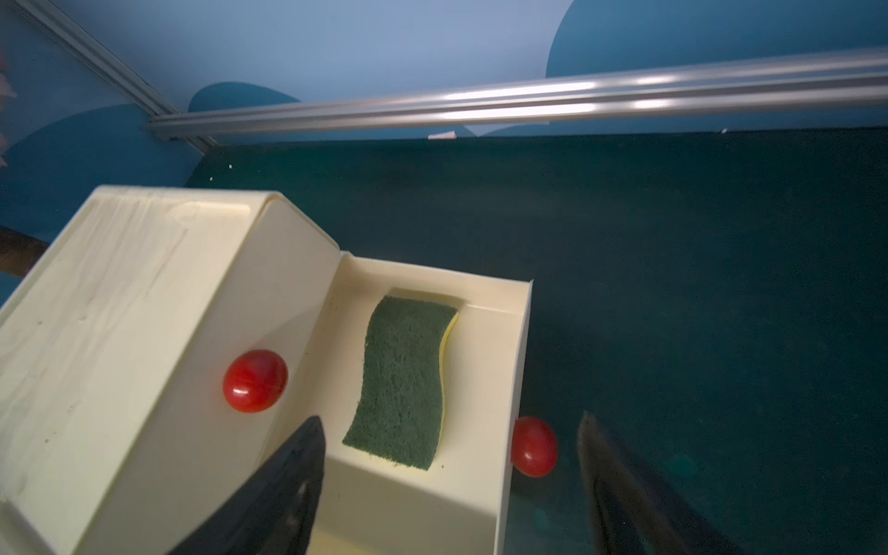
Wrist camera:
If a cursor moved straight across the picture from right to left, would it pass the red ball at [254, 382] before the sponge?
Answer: no
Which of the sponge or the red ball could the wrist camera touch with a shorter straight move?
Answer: the red ball
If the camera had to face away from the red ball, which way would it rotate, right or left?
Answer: right
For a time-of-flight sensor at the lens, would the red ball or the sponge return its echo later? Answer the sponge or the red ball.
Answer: the sponge
